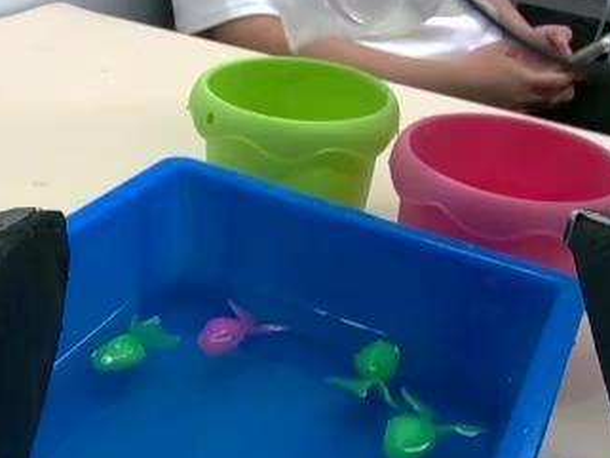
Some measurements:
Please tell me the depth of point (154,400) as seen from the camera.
0.303m

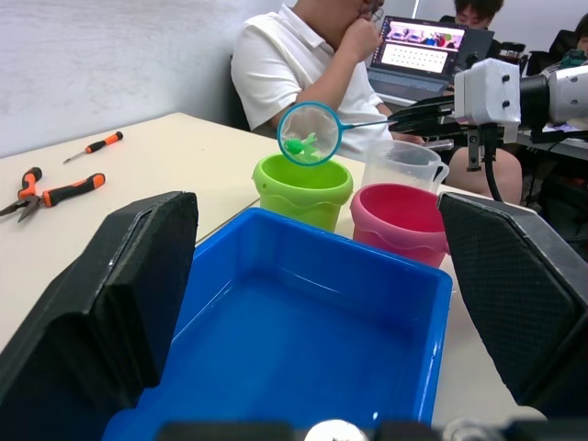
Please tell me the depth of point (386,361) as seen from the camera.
0.294m

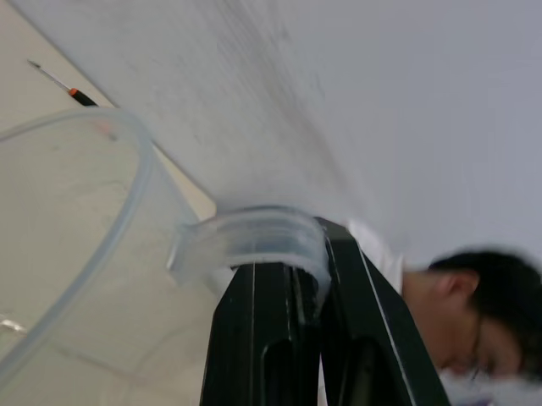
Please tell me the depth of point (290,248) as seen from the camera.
0.069m

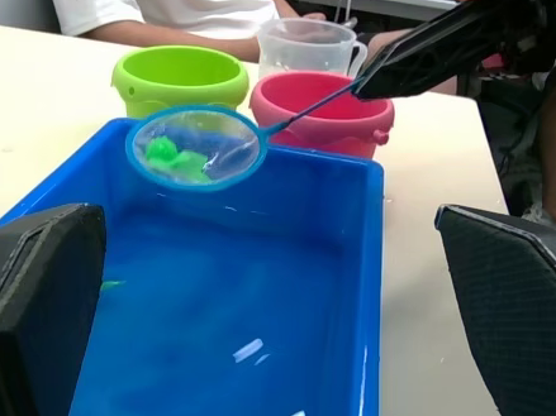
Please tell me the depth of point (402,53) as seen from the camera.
0.285m

